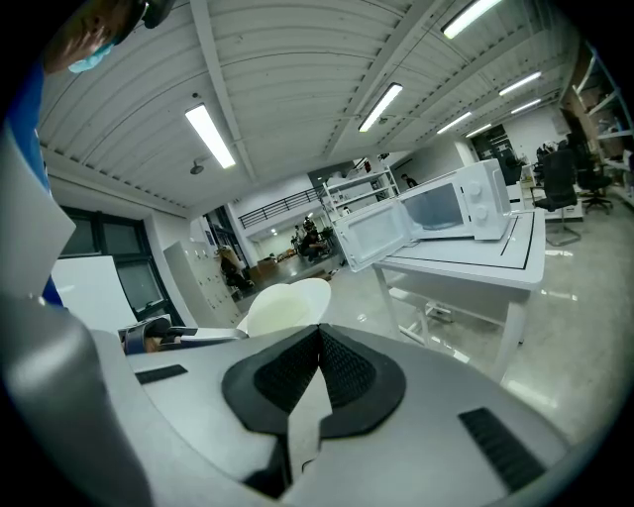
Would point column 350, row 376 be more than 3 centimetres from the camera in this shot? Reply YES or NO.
YES
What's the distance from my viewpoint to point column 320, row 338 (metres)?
0.098 metres
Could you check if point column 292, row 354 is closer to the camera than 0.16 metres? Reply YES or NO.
YES
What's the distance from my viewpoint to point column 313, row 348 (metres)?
0.096 metres
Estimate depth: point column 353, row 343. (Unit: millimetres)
76 millimetres
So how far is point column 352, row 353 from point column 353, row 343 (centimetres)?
0.8 centimetres
